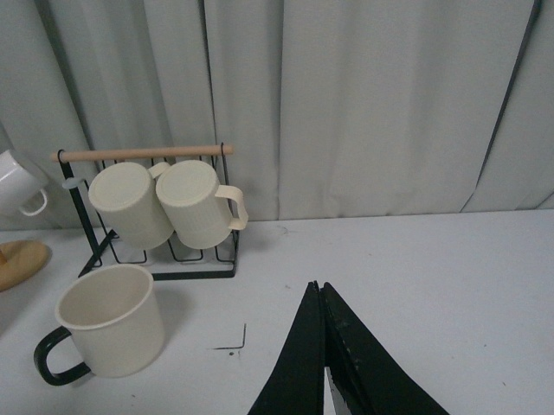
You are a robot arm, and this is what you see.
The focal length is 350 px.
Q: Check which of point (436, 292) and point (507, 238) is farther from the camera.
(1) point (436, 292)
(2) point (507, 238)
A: 2
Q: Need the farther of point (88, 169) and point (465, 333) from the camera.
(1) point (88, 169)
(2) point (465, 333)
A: 1
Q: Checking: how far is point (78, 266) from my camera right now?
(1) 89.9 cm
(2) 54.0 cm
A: 2
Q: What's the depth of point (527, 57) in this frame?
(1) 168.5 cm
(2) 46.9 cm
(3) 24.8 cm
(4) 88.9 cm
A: 2
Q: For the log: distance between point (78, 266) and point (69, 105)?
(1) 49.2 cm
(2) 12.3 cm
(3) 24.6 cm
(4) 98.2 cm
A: 3
